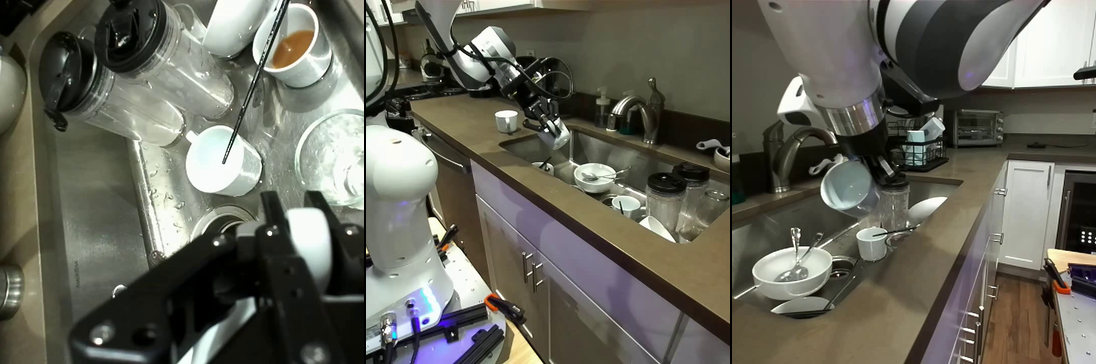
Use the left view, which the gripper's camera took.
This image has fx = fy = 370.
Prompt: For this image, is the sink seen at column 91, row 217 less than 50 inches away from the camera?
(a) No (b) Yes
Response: (b)

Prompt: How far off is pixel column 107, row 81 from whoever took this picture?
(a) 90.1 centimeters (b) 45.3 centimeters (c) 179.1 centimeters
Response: (b)

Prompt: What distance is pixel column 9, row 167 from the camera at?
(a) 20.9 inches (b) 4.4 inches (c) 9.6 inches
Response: (a)

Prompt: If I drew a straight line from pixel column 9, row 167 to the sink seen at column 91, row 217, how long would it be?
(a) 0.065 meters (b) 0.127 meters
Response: (b)

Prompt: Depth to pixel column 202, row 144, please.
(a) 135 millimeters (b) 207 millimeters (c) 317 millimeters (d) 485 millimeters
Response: (d)

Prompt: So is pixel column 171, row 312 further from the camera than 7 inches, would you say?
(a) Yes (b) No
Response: (b)

